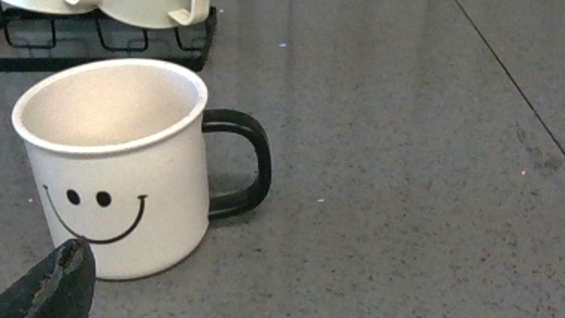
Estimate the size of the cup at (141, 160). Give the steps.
Real size ~ 11.3 cm
Endpoints: (39, 195), (256, 122)
Size in the image = sqrt((256 - 39)**2 + (195 - 122)**2) = 229 px
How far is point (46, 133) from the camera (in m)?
0.304
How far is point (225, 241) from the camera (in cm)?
33.3
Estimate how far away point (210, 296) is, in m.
0.298
